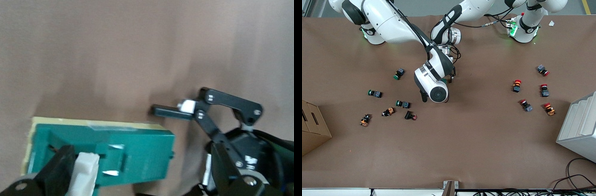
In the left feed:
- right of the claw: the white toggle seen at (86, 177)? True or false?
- false
